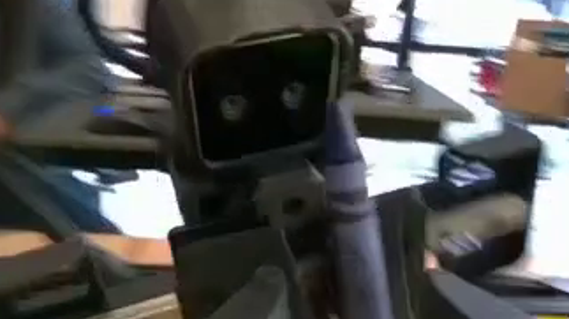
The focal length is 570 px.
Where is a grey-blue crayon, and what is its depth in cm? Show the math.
Pixel: (358, 245)
Endpoints: (337, 274), (385, 268)
Span in the image = √((385 - 337)² + (274 - 268)²) = 48 px
True span ≈ 1.3 cm
Depth = focal length · true span / span in the image = 570 · 1.3 / 48 = 15.4 cm
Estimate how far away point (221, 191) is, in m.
0.18
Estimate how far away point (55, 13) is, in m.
1.27
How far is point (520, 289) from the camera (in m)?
0.66
